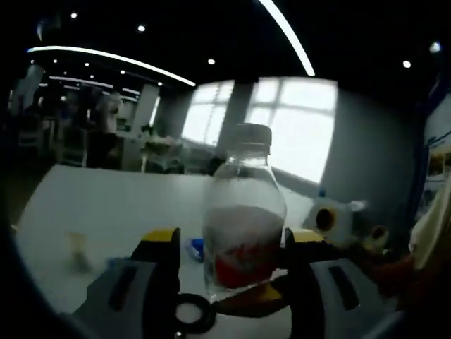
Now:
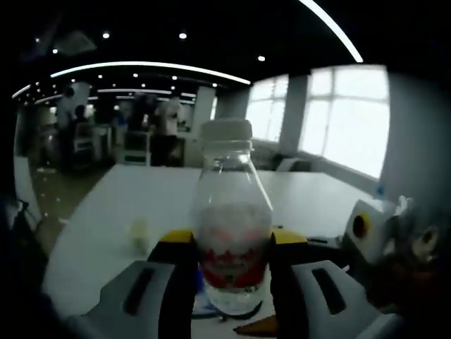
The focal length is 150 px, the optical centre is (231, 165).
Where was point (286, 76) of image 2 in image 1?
[232, 82]
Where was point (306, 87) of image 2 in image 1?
[251, 94]
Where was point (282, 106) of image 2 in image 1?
[224, 110]
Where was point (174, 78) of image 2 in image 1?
[122, 72]
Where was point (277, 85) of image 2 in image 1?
[221, 89]
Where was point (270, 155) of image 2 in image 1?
[208, 159]
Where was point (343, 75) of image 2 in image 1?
[290, 85]
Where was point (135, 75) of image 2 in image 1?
[87, 64]
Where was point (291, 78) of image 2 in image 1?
[236, 84]
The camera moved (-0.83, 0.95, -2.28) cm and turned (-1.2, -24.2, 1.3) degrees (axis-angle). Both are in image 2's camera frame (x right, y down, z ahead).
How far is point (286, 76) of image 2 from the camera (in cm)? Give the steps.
Same point in image 1: (232, 82)
Lens distortion: too large to triangulate
Depth by eye: about 294.6 cm
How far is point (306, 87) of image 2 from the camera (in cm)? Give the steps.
Same point in image 1: (251, 94)
Lens distortion: too large to triangulate
Depth by eye: about 244.0 cm
